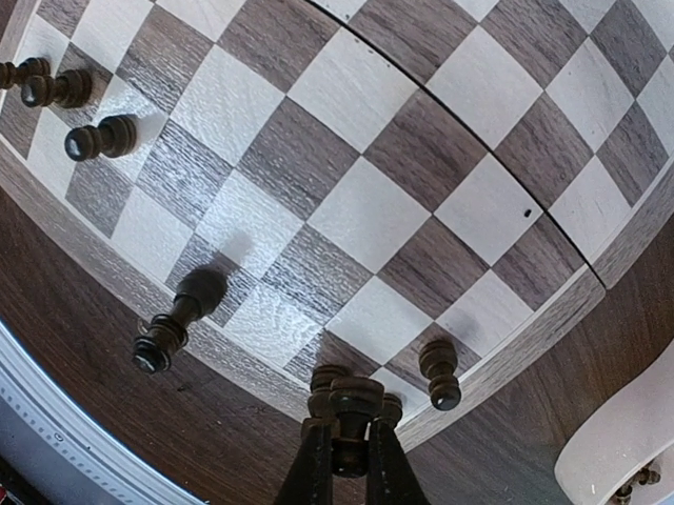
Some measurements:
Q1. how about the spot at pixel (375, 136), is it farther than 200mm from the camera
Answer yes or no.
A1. no

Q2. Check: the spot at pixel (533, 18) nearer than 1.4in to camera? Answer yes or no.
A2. no

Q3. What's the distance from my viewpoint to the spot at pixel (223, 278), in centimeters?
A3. Somewhere near 13.1cm.

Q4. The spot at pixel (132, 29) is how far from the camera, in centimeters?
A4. Looks like 9.6cm.

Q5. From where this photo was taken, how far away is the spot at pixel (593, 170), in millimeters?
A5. It's about 106mm away.

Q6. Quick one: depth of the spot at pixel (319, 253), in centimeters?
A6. Maybe 12.5cm.

